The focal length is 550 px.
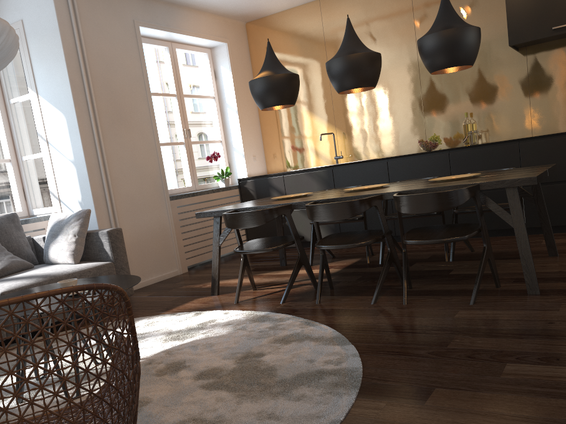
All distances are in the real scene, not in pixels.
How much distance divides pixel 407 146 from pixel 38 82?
3.81 meters

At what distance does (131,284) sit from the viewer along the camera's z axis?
2655 millimetres

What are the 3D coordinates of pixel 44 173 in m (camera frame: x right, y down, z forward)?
(-20.35, -3.26, 47.64)

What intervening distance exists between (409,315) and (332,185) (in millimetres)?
3089

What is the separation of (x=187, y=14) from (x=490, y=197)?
3751mm

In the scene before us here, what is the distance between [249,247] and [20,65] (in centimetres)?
4996

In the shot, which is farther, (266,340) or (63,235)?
(63,235)

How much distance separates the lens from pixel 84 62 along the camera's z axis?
16.3 feet

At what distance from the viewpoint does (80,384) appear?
1338 mm

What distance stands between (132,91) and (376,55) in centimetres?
253

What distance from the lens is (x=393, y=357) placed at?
2480mm

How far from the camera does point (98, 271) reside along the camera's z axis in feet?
13.6

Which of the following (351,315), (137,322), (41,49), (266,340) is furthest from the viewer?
(41,49)

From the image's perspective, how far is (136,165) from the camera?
17.6 ft

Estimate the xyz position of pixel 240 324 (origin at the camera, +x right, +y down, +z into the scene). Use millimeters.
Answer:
(-262, 699, 3392)

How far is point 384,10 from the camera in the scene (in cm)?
622

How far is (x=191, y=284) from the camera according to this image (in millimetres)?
5032

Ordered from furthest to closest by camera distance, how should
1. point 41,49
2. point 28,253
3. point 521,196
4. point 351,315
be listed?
point 41,49, point 28,253, point 521,196, point 351,315

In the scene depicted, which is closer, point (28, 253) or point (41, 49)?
point (28, 253)

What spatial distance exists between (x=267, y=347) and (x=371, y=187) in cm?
190

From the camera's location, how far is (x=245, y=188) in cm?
664

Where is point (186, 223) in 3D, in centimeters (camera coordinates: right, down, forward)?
(-102, 12, 588)

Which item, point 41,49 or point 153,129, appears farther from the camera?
point 153,129
